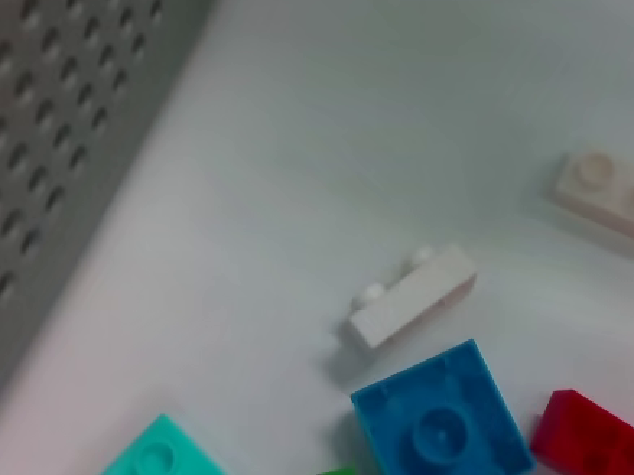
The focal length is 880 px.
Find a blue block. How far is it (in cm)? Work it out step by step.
Location: (442, 432)
Opposite edges: (378, 463), (504, 406)
Size in pixels = sqrt((504 - 378)^2 + (463 - 406)^2) = 138 px
Physical size: about 3.1 cm
Depth = focal length * physical size / size in pixels = 880 * 3.1 / 138 = 19.8 cm
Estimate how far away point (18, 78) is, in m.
0.160
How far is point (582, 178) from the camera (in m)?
0.224
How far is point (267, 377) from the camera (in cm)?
21.2
